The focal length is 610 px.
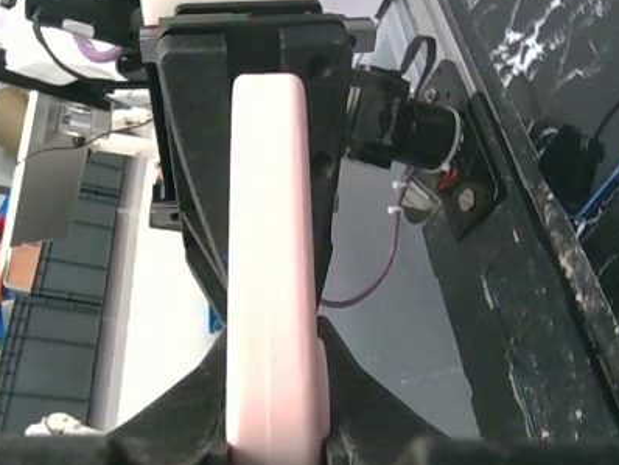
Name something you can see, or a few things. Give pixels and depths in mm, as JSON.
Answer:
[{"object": "case", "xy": [268, 316], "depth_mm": 82}]

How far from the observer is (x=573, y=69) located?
46.7 cm

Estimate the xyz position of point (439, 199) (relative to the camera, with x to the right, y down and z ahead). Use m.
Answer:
(0.127, -0.032, 0.605)

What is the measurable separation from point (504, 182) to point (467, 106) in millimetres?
105

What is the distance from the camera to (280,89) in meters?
0.100

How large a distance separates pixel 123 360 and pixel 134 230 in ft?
2.011

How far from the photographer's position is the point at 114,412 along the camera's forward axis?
7.315 ft

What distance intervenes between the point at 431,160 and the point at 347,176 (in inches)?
10.46

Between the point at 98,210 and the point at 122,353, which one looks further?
the point at 98,210

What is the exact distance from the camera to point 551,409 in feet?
1.395

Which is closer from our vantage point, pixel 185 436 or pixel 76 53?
pixel 185 436

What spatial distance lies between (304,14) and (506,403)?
1.195 ft

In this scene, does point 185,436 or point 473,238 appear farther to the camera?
point 473,238

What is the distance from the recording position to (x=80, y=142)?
1.039 metres

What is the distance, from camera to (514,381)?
0.459 m

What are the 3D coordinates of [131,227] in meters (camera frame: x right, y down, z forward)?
(-0.795, -0.020, 2.697)

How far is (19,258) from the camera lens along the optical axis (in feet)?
7.791

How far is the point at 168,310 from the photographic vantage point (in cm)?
254.1
